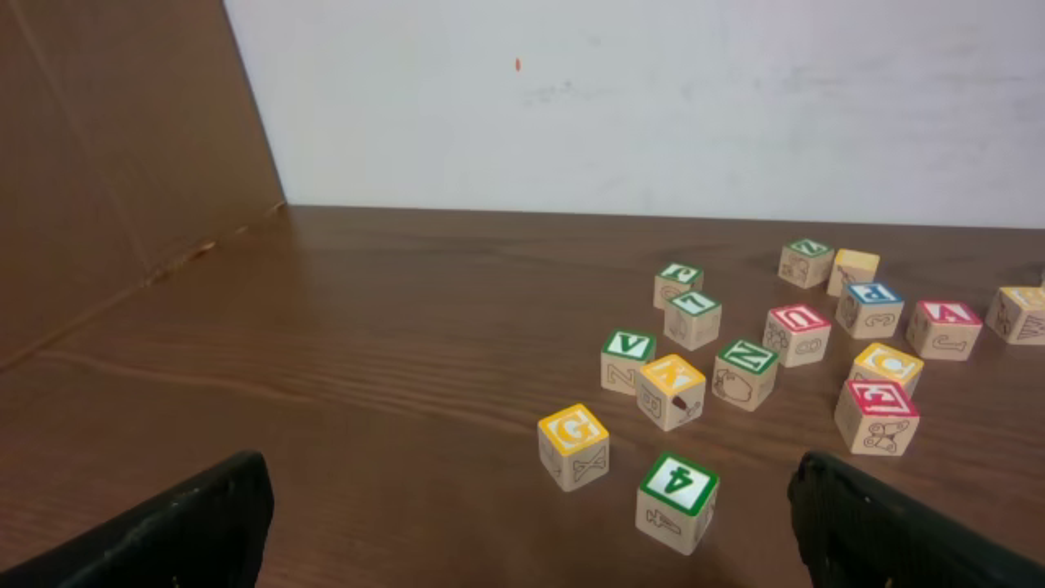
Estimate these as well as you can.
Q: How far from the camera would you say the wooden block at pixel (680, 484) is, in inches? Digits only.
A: 10
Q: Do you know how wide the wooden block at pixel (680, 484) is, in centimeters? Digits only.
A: 4
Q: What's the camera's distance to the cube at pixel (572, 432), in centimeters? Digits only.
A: 29
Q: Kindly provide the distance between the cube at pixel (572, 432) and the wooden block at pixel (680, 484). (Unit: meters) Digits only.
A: 0.06
